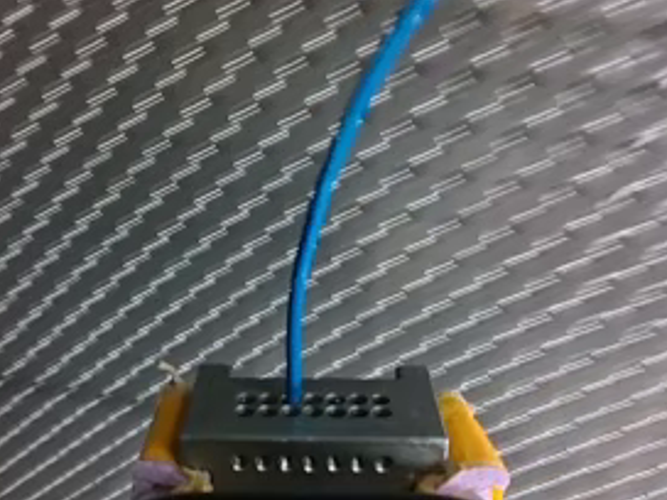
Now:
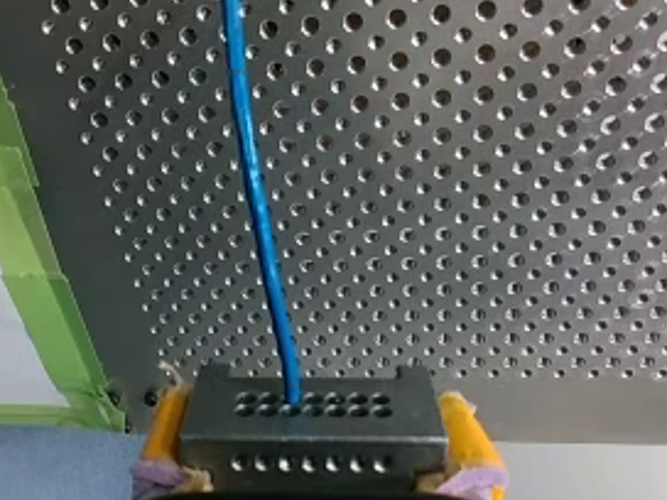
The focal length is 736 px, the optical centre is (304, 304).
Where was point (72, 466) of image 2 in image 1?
out of view
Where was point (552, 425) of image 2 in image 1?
out of view
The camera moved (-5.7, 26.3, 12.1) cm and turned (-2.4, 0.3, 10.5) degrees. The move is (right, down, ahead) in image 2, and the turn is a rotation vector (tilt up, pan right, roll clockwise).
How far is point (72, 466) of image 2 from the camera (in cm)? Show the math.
In image 1: out of view, so can't triangulate
Depth by eye ≈ 69.9 cm
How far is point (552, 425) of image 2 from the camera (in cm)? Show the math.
In image 1: out of view, so can't triangulate
Depth by eye ≈ 50.0 cm
